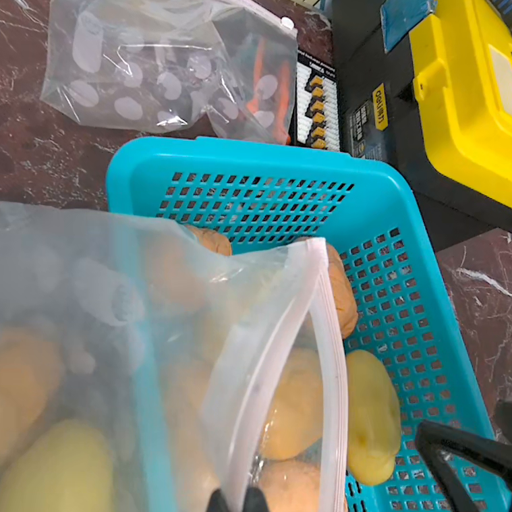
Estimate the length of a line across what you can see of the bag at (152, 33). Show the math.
Real size: about 25.7 cm
Edges: (49, 23), (296, 47)
Size in the image = sqrt((296 - 49)^2 + (47 - 23)^2) = 248 px
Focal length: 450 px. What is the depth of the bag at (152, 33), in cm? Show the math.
Depth = focal length * real size / size in the image = 450 * 25.7 / 248 = 46.6 cm
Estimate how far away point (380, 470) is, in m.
0.340
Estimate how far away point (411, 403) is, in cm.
37.6
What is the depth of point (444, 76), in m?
0.386
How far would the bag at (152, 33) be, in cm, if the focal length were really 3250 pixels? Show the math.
Depth = focal length * real size / size in the image = 3250 * 25.7 / 248 = 336.8 cm
